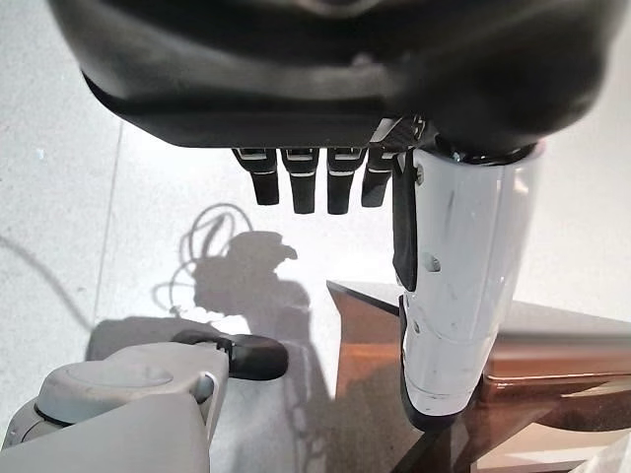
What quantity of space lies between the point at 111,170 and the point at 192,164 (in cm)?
12.1

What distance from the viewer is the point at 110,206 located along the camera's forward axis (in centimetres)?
49.8

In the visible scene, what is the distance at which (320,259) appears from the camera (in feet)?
1.864

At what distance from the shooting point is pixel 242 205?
1.808ft

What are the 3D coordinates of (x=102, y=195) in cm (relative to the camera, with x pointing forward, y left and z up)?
(49.8, 34.5, 5.7)

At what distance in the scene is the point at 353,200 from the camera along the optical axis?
611 millimetres

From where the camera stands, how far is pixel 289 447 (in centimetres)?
48.9

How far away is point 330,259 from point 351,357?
169mm

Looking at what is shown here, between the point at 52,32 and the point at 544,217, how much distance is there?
3.416ft

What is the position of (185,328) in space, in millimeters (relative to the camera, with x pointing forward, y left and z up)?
(486, 209, -147)

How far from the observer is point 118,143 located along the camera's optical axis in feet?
1.713

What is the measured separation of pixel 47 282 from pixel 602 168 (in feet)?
3.934

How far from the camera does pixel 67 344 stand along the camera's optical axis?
0.449 metres

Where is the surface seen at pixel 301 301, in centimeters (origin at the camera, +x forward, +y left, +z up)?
(54.1, 3.8, -11.7)

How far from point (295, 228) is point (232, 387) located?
0.273m

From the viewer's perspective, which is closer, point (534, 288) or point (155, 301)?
point (155, 301)

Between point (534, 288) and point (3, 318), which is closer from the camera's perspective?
point (3, 318)

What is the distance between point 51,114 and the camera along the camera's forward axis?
0.508 meters

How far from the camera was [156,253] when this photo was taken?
1.635ft

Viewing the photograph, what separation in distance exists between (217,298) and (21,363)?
10.52 inches
